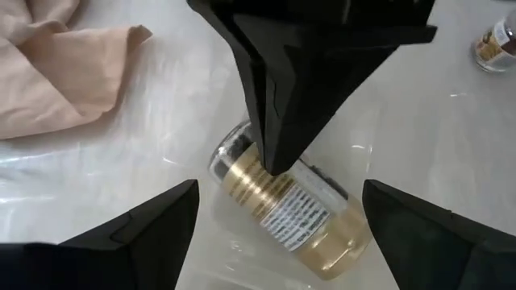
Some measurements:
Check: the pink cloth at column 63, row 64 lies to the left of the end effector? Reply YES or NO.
YES
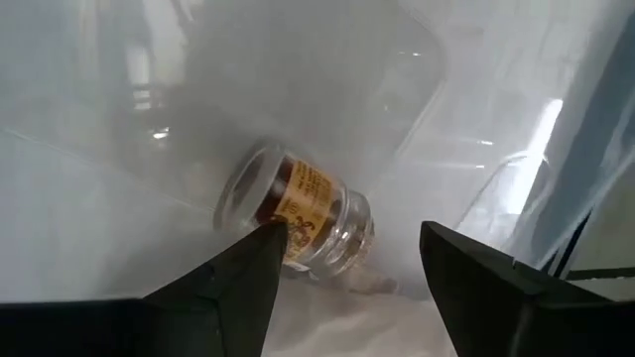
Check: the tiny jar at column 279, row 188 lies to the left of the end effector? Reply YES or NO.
YES
